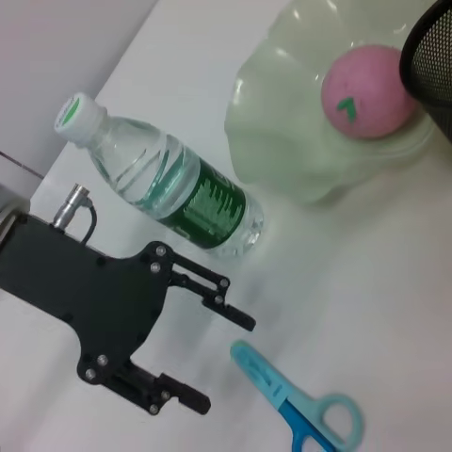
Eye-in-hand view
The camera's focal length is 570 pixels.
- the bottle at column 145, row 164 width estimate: 2.2 inches
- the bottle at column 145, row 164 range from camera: 15.5 inches
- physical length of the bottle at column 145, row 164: 7.0 inches
